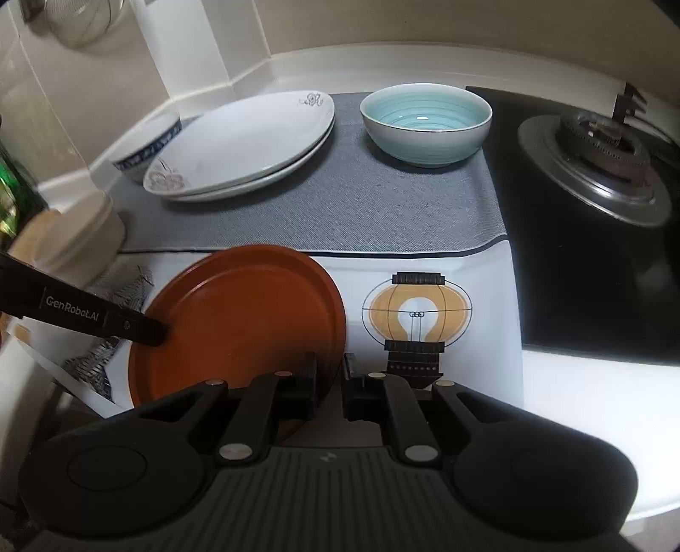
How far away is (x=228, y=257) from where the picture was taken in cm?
19.7

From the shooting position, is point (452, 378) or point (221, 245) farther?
point (221, 245)

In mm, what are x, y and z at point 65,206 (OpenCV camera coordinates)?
(-510, -151, 431)

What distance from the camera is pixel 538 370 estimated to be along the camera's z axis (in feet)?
0.48

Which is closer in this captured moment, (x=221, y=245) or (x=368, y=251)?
(x=368, y=251)

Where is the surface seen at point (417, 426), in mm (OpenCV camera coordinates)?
(20, 33, 66)

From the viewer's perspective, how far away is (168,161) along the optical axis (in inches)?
12.45

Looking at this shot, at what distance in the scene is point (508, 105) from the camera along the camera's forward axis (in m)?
0.33

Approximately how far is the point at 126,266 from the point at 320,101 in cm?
28.0

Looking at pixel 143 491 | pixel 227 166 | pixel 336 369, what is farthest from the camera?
pixel 227 166

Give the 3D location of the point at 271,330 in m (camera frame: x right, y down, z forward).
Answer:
(-0.034, 0.026, 0.174)

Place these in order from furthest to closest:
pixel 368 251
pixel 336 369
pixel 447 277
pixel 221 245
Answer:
pixel 221 245
pixel 368 251
pixel 447 277
pixel 336 369

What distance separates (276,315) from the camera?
17.8 cm

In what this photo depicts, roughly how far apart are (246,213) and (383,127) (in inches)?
5.55

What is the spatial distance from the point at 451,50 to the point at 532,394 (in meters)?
0.53

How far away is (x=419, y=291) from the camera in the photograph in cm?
19.3

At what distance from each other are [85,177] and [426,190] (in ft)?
1.59

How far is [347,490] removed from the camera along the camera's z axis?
46 millimetres

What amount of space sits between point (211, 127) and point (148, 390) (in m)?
0.34

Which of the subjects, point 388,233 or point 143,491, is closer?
point 143,491

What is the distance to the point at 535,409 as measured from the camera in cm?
13.5

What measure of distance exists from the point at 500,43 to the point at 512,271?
47.1cm

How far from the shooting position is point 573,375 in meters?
0.14
